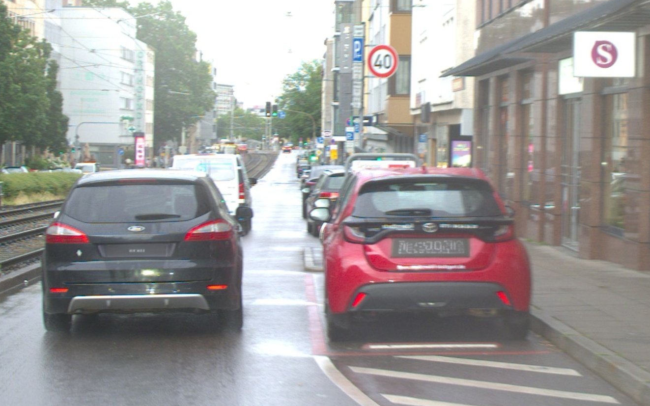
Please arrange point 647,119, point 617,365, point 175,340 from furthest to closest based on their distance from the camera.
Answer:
1. point 647,119
2. point 175,340
3. point 617,365

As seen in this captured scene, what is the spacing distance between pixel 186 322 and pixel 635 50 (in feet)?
30.8

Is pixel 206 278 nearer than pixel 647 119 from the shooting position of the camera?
Yes

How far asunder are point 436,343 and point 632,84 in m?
9.06

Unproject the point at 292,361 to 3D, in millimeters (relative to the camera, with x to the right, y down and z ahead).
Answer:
(-262, 1242, 13308)

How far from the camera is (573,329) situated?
13878 mm

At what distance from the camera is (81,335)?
1403 centimetres

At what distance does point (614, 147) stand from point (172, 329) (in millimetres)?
12612

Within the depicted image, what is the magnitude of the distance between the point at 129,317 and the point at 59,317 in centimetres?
61

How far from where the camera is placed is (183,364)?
13845 millimetres

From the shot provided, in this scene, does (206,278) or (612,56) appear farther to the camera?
(612,56)

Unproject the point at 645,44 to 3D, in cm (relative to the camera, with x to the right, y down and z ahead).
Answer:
(417, -205, 2201)

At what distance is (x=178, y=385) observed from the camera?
11930 millimetres

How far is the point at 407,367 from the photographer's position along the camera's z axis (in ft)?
43.6

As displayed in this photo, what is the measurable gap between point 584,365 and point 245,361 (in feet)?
8.84

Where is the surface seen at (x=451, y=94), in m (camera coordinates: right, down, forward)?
(3.93, -3.34, 52.51)

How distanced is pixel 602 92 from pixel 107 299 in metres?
13.2

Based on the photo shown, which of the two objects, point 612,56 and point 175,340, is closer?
point 175,340

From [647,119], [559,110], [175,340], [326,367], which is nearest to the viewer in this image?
[326,367]

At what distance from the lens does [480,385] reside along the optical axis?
39.1ft

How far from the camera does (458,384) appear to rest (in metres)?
14.0

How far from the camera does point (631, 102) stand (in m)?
25.3

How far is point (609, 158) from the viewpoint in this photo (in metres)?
25.2
